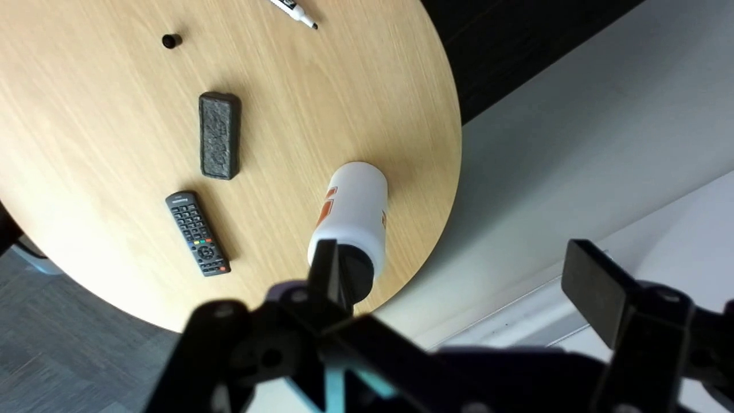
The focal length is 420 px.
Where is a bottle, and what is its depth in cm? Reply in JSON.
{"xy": [352, 218], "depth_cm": 48.3}
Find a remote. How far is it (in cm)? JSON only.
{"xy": [182, 202], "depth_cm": 65.4}
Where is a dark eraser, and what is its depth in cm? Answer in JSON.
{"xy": [220, 105], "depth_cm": 57.9}
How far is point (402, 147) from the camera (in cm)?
62.5
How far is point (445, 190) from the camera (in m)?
0.65
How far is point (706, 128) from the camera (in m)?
0.62
